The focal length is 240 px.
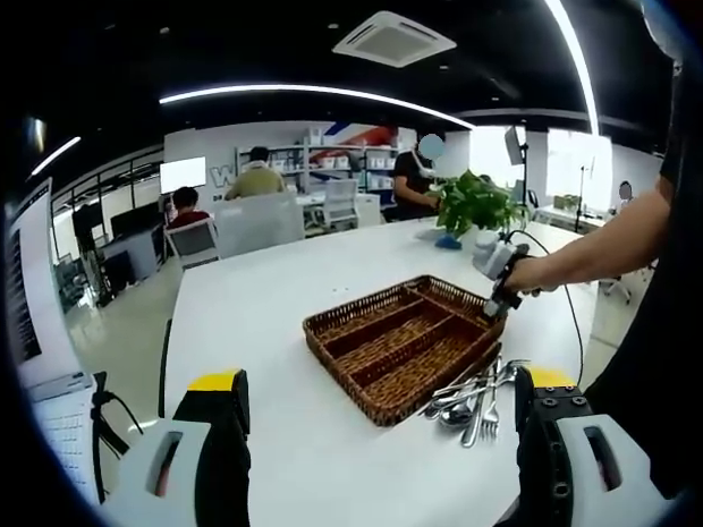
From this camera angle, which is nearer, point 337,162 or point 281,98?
point 281,98

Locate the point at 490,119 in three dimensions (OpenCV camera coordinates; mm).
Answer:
(3229, -3524, 4248)

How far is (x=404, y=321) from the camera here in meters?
0.478

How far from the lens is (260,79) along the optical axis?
2.901 meters

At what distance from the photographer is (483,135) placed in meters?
4.632

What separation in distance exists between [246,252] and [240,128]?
17.034ft

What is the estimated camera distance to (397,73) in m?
3.119

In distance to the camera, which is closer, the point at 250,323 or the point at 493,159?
the point at 250,323

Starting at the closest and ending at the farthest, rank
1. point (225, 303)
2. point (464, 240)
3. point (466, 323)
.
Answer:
point (466, 323)
point (225, 303)
point (464, 240)

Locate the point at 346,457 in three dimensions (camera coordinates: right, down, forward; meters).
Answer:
(-0.012, 0.236, 0.222)

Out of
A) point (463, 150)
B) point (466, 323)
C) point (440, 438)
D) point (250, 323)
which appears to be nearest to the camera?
point (440, 438)

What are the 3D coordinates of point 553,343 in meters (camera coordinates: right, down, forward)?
(0.421, 0.168, 0.345)

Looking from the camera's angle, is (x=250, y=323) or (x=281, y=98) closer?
(x=250, y=323)

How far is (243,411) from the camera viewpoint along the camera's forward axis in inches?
3.25

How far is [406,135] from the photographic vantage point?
5.922 m

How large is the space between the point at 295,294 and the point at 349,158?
157.48 inches

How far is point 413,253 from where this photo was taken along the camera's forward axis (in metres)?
0.915

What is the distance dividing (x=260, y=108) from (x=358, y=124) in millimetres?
2530

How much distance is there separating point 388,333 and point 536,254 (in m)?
0.877

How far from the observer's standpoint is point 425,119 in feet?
18.007

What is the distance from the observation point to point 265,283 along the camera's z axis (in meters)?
0.714

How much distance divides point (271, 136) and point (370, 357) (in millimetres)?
5969

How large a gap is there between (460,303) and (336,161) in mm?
5779
